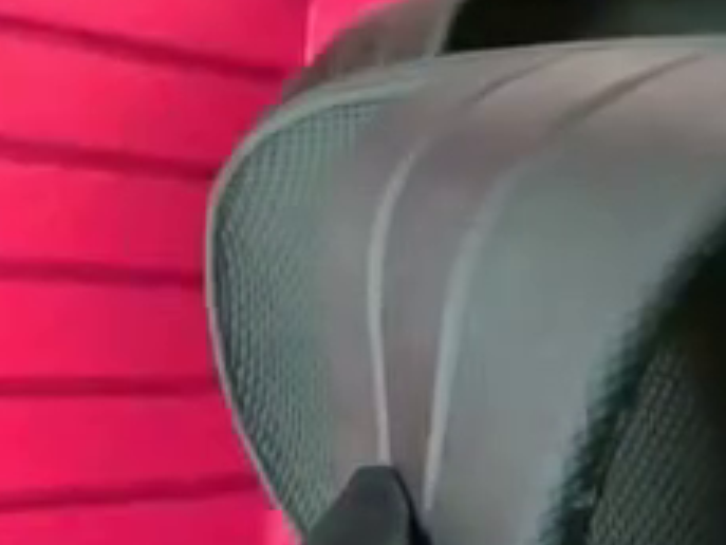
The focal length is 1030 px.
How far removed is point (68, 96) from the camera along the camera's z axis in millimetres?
273

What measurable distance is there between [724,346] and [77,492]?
0.633 feet

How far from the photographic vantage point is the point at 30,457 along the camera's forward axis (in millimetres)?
262

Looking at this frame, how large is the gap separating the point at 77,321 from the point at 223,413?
0.05m

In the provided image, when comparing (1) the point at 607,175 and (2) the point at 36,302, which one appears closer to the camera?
(1) the point at 607,175

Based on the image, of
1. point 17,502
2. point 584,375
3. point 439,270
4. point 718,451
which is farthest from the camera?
point 17,502

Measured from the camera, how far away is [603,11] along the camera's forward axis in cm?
19.0

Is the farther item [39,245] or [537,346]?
[39,245]

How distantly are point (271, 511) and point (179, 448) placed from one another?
0.04 metres

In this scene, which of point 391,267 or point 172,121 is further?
point 172,121

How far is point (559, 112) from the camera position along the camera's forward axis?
0.323ft

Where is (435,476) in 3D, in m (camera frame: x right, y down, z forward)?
(0.006, 0.018, 0.090)

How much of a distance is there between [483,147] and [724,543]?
0.06 meters

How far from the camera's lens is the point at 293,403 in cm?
16.0

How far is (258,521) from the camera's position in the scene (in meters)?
0.30

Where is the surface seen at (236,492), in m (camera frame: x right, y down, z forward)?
(-0.037, 0.065, 0.298)

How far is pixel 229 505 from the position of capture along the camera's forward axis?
11.68 inches

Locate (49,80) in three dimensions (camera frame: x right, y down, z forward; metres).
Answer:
(-0.082, -0.050, 0.270)

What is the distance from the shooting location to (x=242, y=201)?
0.17 m

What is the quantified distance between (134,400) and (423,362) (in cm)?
19.8

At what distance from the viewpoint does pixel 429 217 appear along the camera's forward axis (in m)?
0.11

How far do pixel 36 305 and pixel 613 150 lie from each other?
210 mm

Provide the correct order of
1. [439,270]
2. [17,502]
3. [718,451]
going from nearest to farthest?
1. [439,270]
2. [718,451]
3. [17,502]
